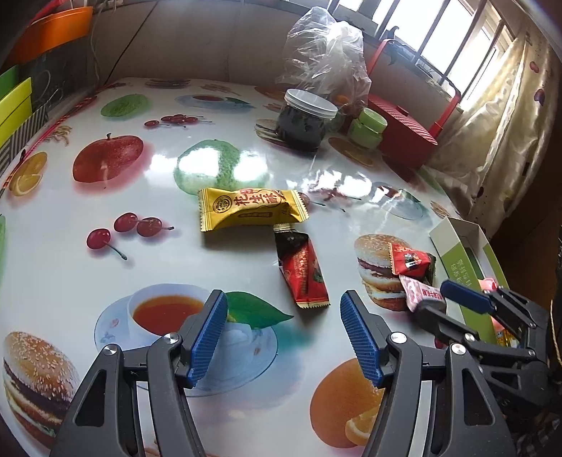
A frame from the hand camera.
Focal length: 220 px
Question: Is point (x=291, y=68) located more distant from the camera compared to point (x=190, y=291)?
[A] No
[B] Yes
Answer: [B] Yes

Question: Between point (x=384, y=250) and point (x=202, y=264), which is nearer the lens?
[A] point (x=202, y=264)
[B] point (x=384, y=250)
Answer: [A] point (x=202, y=264)

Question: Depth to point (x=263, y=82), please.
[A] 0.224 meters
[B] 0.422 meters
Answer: [B] 0.422 meters

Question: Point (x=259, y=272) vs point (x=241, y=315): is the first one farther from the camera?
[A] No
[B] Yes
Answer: [B] Yes

